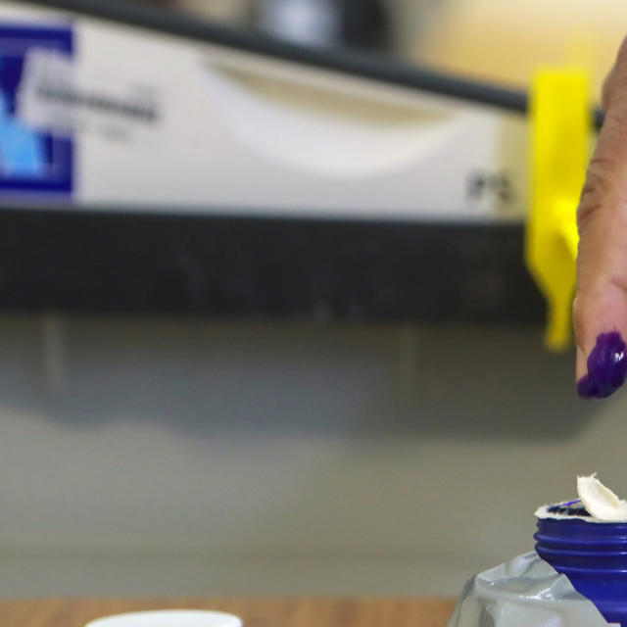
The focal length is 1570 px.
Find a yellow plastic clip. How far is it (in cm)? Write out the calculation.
Pixel: (558, 194)
Endpoints: (558, 71), (558, 350)
Span in pixels = 350 - 71 = 279 px
Actual span ≈ 10.6 cm
Distance from the camera = focal length · actual span / span in pixels = 1570 · 10.6 / 279 = 59.6 cm
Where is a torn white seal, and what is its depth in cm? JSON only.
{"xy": [614, 505], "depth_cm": 36.5}
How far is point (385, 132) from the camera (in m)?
0.621
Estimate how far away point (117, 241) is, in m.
0.599
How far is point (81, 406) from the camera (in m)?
0.677
